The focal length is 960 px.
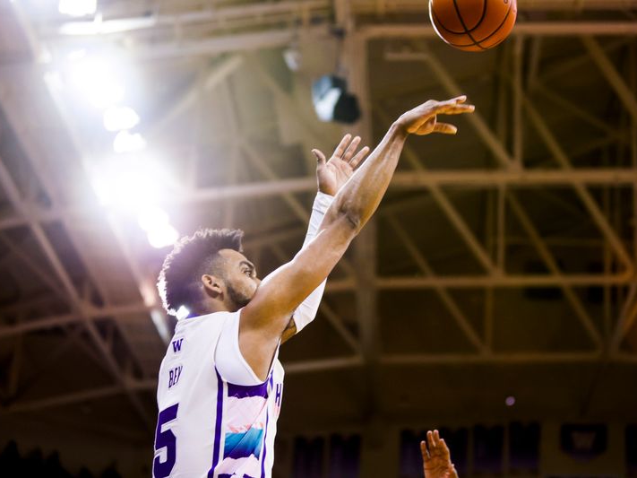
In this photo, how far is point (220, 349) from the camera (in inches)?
110

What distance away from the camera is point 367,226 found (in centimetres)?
1141

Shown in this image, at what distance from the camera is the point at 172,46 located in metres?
9.50

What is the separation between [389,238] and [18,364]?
6.05m

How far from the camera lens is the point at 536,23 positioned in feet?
31.5

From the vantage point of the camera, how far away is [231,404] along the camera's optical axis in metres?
2.75

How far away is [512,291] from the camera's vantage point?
1605cm

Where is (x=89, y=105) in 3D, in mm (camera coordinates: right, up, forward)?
(-2414, 1405, 10088)

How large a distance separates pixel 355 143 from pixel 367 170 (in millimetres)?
542

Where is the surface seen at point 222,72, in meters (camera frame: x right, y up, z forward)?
(-1.05, 1.82, 10.47)

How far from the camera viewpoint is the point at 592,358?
13347mm

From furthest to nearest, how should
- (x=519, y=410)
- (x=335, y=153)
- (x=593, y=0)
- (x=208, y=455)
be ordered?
1. (x=519, y=410)
2. (x=593, y=0)
3. (x=335, y=153)
4. (x=208, y=455)

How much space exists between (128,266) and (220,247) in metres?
8.70

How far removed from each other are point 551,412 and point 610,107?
4.87 m

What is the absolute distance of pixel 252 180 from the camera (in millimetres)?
12841

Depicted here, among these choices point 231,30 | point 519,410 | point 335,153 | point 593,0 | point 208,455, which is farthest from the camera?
point 519,410

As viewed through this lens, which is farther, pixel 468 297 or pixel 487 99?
pixel 468 297

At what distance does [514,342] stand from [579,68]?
15.9ft

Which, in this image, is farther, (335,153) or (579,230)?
(579,230)

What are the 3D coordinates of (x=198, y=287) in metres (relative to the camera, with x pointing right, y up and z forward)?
(-0.39, -0.16, 3.09)

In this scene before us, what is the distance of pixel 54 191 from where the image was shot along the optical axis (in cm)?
1071

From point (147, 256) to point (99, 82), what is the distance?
2538 mm
